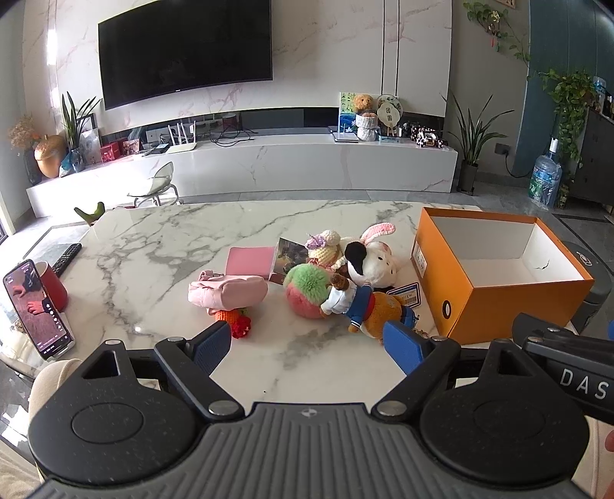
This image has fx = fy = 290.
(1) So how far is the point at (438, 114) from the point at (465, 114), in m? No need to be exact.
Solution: Approximately 0.23 metres.
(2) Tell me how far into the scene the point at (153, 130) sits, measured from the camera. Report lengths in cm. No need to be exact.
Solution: Roughly 165 centimetres.
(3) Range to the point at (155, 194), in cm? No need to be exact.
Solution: 140 centimetres, roughly.
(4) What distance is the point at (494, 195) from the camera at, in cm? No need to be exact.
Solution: Roughly 179 centimetres.
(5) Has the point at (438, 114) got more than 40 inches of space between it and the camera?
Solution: yes
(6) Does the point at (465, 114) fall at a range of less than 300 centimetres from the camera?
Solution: yes
